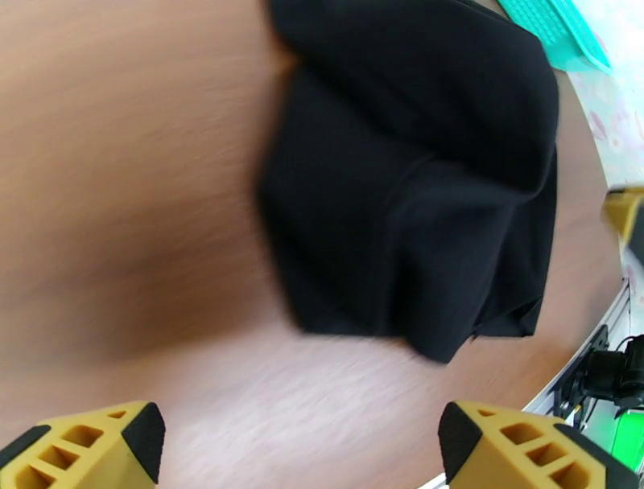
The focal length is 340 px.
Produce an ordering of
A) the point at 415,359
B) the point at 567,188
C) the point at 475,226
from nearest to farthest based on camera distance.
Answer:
the point at 475,226
the point at 415,359
the point at 567,188

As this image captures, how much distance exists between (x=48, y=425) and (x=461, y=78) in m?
0.208

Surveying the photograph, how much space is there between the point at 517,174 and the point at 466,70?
5.4 centimetres

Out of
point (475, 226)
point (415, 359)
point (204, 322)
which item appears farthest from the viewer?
point (415, 359)

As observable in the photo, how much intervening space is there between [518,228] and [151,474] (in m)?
0.309

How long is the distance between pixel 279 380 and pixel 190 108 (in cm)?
17.5

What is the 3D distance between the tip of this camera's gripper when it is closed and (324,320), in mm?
106

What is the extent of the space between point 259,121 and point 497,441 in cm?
20.5

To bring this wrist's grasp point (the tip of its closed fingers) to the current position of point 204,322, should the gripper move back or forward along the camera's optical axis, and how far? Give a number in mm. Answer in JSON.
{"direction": "forward", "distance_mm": 90}

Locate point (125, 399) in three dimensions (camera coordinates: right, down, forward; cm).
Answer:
(-10.6, 8.3, 15.9)

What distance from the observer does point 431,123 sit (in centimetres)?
16.1

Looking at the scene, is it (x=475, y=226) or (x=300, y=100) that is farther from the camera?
(x=300, y=100)

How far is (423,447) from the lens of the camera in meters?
0.220

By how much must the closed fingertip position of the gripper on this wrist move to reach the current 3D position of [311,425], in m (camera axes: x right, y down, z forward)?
(-0.001, 0.059, 0.103)

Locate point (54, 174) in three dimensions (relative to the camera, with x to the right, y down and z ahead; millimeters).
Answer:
(-155, -49, 155)

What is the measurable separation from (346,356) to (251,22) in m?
0.248

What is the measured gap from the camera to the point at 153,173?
0.581ft

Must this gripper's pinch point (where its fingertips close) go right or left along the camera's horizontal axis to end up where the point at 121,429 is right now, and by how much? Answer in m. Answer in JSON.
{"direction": "left", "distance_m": 0.051}

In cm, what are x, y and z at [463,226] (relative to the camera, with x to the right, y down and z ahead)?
(7.9, -1.4, 16.0)

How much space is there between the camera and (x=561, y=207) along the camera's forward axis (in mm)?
312

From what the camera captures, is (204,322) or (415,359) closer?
(204,322)

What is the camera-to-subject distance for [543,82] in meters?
0.102

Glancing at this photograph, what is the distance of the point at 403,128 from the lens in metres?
0.173

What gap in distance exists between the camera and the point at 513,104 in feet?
0.383

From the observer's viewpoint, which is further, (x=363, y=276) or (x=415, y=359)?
(x=415, y=359)

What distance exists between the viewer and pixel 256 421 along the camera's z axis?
18.3 cm

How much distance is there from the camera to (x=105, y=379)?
15.7 cm
